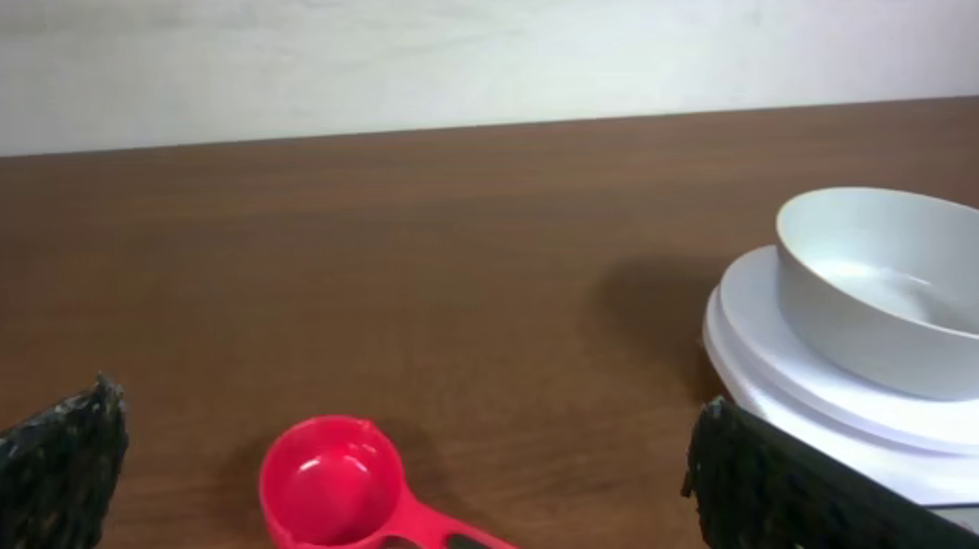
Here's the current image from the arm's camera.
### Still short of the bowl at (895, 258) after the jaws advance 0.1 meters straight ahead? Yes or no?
Yes

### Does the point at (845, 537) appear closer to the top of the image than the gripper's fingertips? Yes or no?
No

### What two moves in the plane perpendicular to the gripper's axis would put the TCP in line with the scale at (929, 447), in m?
0.215 meters to the right, then 0.127 meters down

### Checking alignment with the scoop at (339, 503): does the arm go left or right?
Left

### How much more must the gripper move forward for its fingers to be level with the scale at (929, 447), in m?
Approx. 0.113 meters

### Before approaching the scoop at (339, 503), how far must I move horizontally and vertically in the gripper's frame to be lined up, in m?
0.034 meters to the left, then 0.155 meters down

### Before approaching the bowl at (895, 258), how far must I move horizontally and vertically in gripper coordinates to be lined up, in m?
0.257 meters to the right, then 0.091 meters down

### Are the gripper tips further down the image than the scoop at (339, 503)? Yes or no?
No

